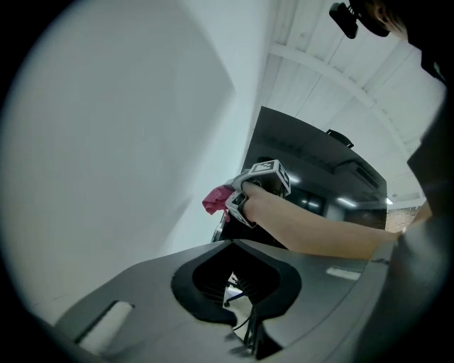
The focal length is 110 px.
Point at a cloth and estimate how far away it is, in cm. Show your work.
Position in the image: (213, 202)
Edge pixels: (215, 211), (225, 187)
Span in the image = sqrt((225 - 215)^2 + (211 - 187)^2) = 26 px
Real span ≈ 7.9 cm
Distance = focal length * real span / span in the image = 110 * 7.9 / 26 = 33.4 cm
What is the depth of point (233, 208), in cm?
21.8
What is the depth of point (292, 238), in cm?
13.5
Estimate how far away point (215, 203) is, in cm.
31.0
